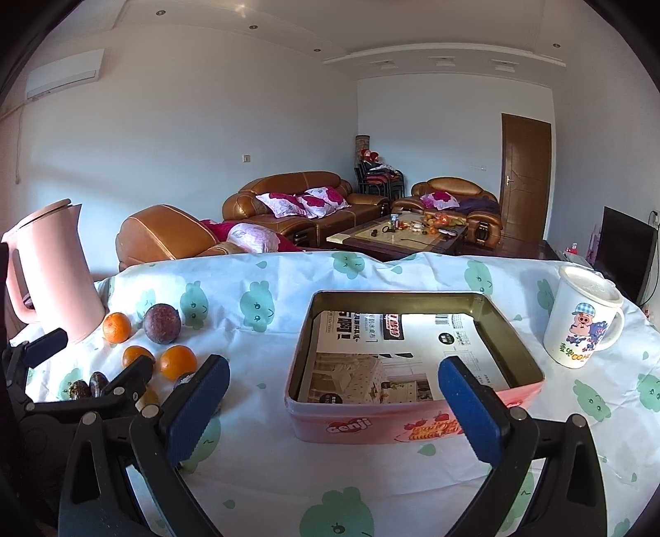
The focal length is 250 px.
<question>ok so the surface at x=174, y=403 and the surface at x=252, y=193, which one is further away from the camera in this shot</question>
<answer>the surface at x=252, y=193</answer>
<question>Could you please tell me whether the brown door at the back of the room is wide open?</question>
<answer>No, it's closed.</answer>
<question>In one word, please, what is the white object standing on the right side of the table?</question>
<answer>Mug</answer>
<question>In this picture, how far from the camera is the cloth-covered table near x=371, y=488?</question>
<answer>12.5 cm</answer>
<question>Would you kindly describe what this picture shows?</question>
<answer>Black gripper jaws with blue pads reach over a table with a patterned white cloth, holding various everyday items, in a living room with brown leather sofas.</answer>
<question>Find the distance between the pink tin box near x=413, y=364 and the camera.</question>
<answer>23.0 cm</answer>
